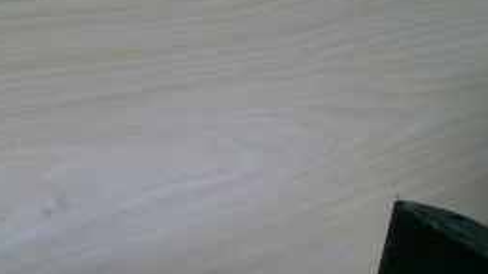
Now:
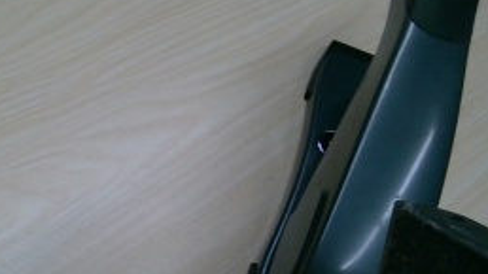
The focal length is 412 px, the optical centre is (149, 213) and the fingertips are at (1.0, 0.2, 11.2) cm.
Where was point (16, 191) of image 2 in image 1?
[236, 140]
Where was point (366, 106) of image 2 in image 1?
out of view
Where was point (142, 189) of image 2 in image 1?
[355, 170]
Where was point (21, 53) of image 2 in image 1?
[249, 13]
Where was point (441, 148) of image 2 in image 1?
out of view
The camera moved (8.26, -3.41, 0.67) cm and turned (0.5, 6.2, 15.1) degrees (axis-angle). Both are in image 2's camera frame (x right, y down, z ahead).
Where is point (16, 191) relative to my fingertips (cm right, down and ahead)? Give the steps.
Same point in image 1: (236, 140)
Lens distortion: small
Without the rotation = (236, 140) rotated by (-0.5, -6.2, -15.1) degrees = (170, 131)
Disparity in x = 170 − 16 = 154 px
Pixels from centre = 170 − 149 = 21 px
Depth = (focal length × move right − pixels from centre × move ahead) ÷ disparity = (412 × 8.26 − 21 × 0.67) ÷ 154 = (3403.12 − 14.07) ÷ 154 = 3389.05 ÷ 154 = 22.0 cm
Right of the camera = (x − centre x) × depth ÷ focal length = (16 − 149) × 22.0 ÷ 412 = -7.1 cm
Down from the camera = (y − centre y) × depth ÷ focal length = (191 − 213) × 22.0 ÷ 412 = -1.2 cm
From the fingertips = (right, down, depth) − fingertips = (-7.1, -1.2, 22.0) − (1.0, 0.2, 11.2) = (-8.1, -1.4, 10.8) cm
Would the fingertips close on that exact spot? no
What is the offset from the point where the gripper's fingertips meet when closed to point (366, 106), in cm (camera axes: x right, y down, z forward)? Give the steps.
Same point in image 1: out of view, so can't triangulate
Depth by eye ≈ 17.3 cm
Right of the camera = (x − centre x) × depth ÷ focal length = (366 − 149) × 17.3 ÷ 412 = 9.1 cm
Down from the camera = (y − centre y) × depth ÷ focal length = (106 − 213) × 17.3 ÷ 412 = -4.5 cm
From the fingertips = (right, down, depth) − fingertips = (9.1, -4.5, 17.3) − (1.0, 0.2, 11.2) = (8.1, -4.7, 6.1) cm
Would the fingertips close on that exact spot? no
